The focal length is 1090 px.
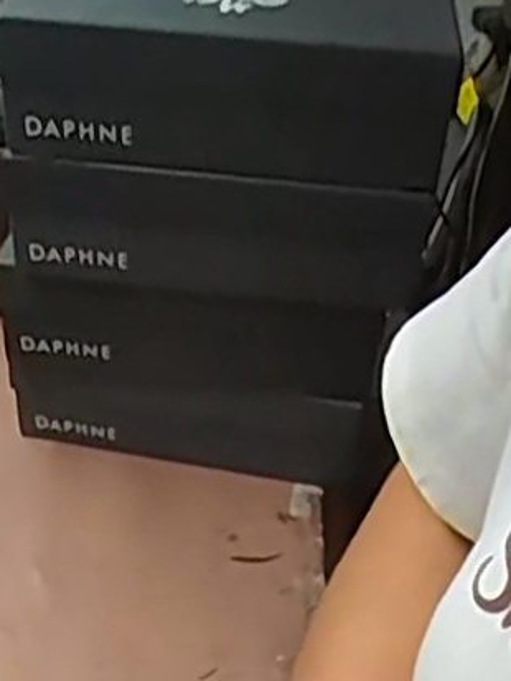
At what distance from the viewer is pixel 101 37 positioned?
27.24 inches

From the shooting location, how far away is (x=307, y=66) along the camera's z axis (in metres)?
0.725

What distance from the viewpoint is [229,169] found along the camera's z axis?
723 millimetres

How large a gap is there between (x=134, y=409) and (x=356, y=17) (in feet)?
1.140

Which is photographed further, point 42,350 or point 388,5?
point 42,350

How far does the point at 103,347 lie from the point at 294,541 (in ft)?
0.707

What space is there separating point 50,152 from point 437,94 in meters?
0.260

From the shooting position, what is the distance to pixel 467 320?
37.4cm

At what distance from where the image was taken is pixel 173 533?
861 millimetres

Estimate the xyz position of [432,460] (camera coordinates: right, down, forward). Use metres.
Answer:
(0.064, 0.044, 0.395)

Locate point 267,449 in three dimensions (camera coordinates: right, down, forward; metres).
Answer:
(0.010, 0.090, 0.894)

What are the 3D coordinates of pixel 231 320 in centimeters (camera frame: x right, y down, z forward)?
(-1.8, -1.4, 82.0)

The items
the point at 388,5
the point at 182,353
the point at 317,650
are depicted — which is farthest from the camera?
the point at 182,353

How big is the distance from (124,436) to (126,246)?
19.7 cm

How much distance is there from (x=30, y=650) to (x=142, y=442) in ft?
0.717

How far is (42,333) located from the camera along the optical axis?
0.854 meters

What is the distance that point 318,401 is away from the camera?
85.3 cm

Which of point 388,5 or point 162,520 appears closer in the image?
point 388,5

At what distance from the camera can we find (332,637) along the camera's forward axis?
39.7 centimetres

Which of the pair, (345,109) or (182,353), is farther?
(182,353)

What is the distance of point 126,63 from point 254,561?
0.382 metres

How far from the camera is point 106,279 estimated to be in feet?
2.653

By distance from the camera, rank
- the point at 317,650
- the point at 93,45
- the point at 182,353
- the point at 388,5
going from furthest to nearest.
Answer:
1. the point at 182,353
2. the point at 388,5
3. the point at 93,45
4. the point at 317,650
